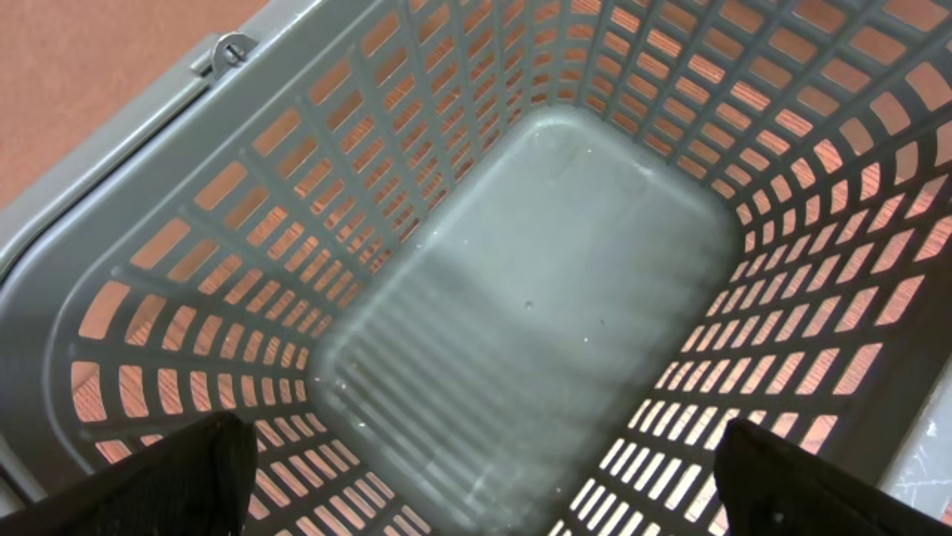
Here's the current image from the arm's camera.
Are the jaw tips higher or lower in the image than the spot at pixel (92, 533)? higher
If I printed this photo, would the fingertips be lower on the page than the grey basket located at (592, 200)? yes
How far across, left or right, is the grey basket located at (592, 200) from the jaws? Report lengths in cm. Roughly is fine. right by 9
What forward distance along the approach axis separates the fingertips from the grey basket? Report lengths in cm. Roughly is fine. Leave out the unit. 30
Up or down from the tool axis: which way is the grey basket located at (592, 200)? down
